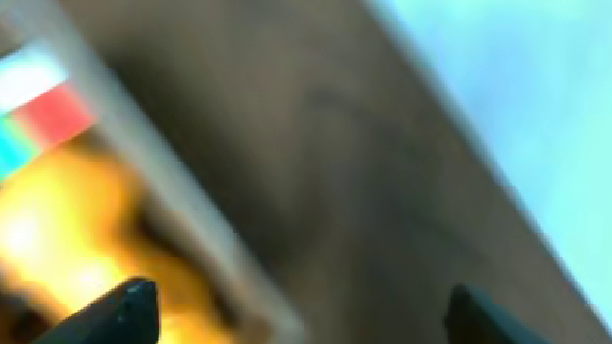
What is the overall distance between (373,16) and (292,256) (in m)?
0.205

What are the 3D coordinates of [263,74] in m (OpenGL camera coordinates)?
(-0.031, 0.069, -0.337)

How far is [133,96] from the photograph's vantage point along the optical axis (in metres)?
0.296

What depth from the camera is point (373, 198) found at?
0.359 m

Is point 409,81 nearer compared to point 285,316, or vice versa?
point 285,316

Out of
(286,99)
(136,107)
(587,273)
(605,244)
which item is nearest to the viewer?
(136,107)

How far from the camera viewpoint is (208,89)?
319 millimetres

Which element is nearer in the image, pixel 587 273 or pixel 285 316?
pixel 285 316

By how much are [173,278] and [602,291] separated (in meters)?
0.380

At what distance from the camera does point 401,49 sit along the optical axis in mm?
394

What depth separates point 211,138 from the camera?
1.029 feet

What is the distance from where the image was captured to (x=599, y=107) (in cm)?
31.7

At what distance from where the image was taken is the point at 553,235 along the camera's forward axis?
423 mm

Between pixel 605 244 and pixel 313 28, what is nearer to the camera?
pixel 313 28

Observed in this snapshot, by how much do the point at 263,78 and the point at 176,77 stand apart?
61mm

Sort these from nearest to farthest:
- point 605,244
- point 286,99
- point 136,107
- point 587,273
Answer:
point 136,107 < point 286,99 < point 605,244 < point 587,273

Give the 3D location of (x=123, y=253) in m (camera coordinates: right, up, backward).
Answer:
(-0.083, -0.036, -0.217)

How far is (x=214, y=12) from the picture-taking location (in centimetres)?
32.9

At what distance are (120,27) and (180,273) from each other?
0.543 ft

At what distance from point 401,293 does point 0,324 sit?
251 millimetres

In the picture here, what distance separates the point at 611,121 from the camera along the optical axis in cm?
31.9

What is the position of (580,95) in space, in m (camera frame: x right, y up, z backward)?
(0.185, 0.052, -0.322)
